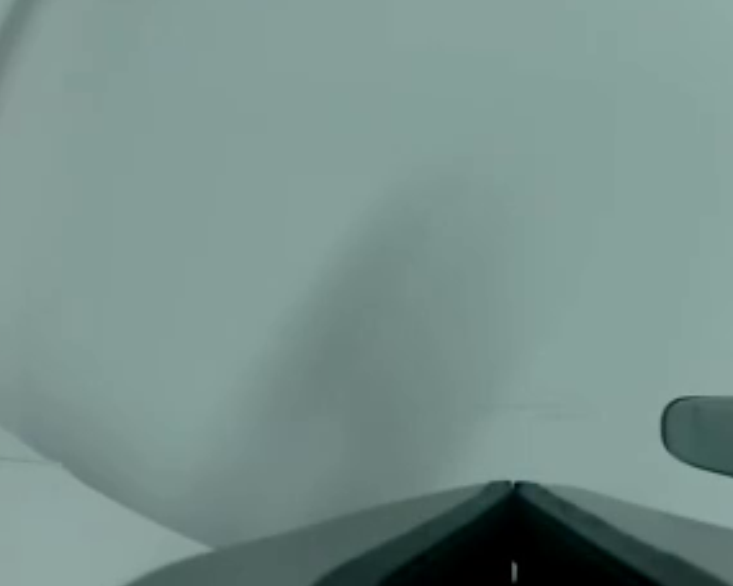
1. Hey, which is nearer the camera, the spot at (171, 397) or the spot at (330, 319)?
The spot at (330, 319).
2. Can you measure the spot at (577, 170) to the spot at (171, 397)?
65.7 centimetres.
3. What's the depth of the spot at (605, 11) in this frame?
42.1 centimetres.
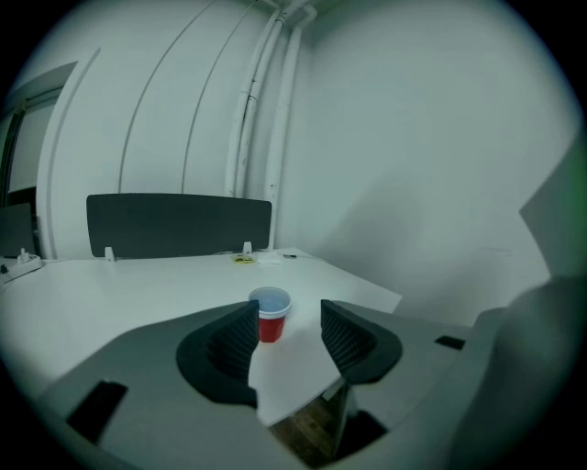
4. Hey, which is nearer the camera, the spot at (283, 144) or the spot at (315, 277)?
The spot at (315, 277).
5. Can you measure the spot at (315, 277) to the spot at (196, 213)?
52.3 centimetres.
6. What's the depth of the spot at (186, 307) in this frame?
24.8 centimetres.
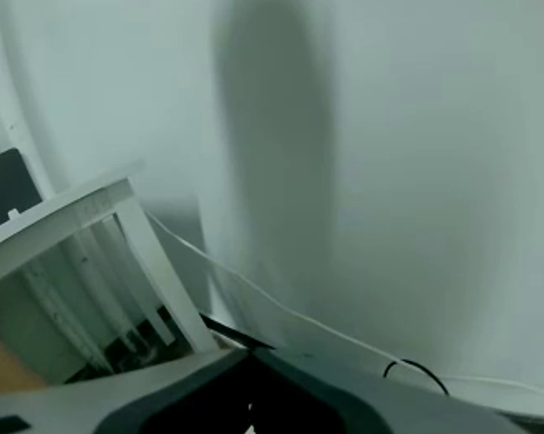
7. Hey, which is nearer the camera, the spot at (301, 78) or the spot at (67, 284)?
The spot at (301, 78).
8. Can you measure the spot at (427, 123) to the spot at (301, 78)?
17.8 centimetres.
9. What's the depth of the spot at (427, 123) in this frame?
27.5 centimetres.
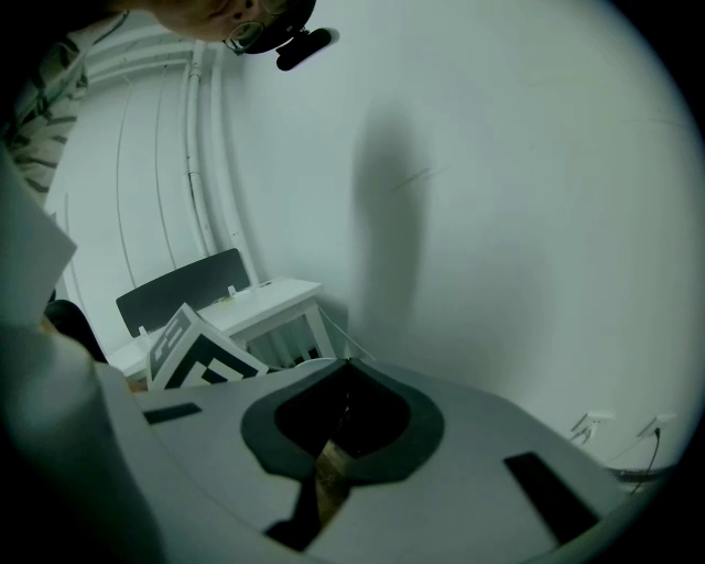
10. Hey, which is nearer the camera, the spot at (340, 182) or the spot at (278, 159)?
The spot at (340, 182).
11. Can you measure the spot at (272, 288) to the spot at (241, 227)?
51.3 centimetres.
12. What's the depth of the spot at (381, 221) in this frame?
43.0 centimetres.
